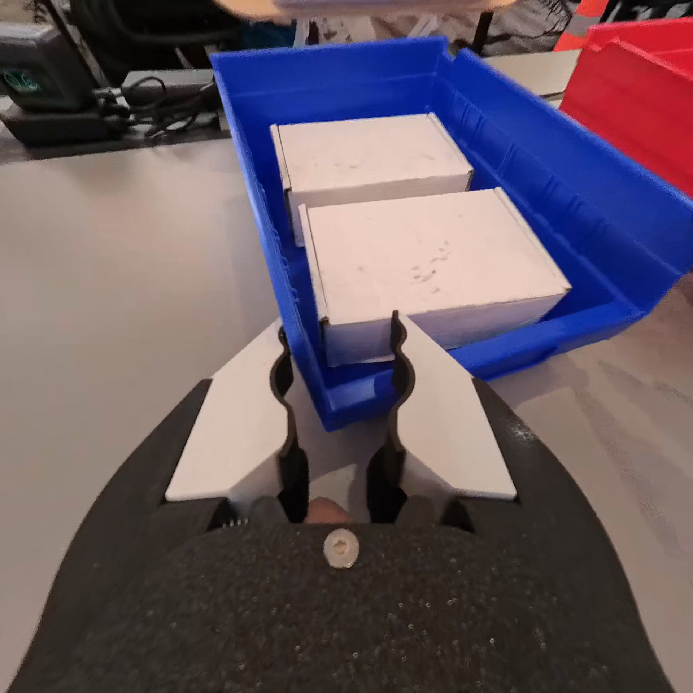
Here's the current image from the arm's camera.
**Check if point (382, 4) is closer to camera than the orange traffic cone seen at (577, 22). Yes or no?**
yes

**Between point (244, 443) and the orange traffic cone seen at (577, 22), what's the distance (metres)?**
2.103

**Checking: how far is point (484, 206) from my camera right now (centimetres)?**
21.4

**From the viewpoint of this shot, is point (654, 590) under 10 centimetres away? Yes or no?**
no

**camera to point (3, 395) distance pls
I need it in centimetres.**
19.3

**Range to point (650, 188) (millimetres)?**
158

